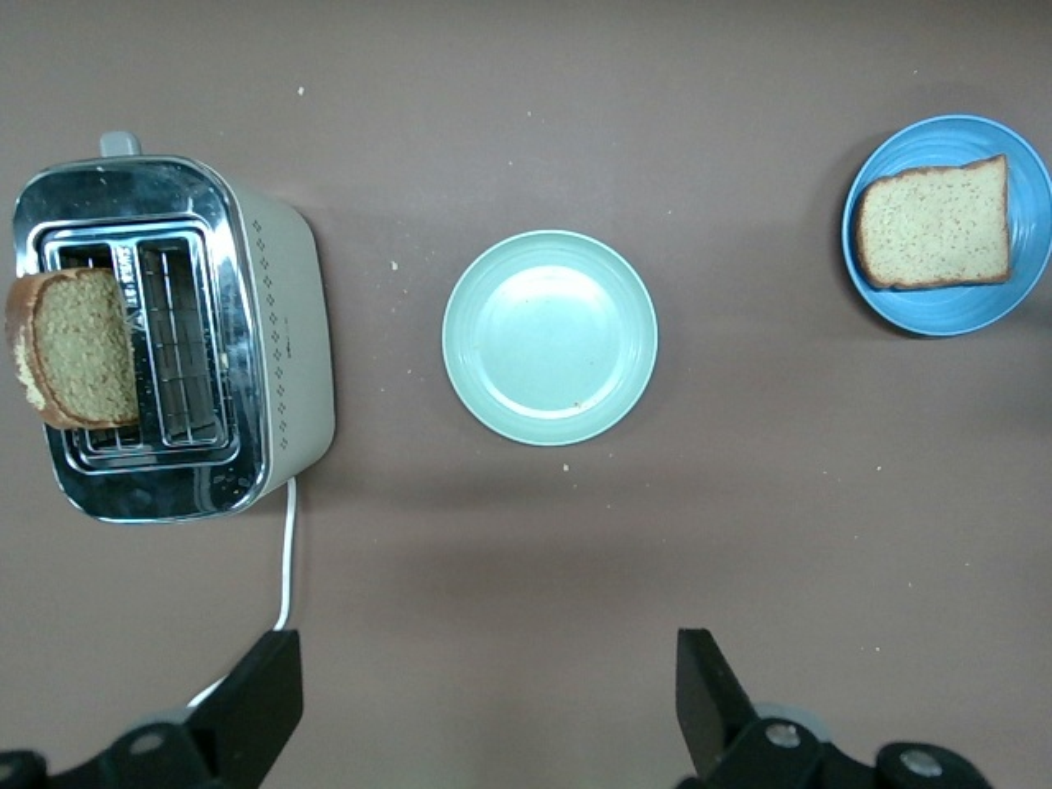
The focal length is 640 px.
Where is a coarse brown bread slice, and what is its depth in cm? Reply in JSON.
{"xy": [68, 329], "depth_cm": 39.9}
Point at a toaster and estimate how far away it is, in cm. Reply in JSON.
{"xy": [209, 258], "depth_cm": 41.9}
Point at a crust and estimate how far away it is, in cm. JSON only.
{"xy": [23, 296], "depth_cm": 37.9}
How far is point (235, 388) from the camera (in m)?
0.43
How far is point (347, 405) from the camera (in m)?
0.61
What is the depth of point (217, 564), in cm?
63.3
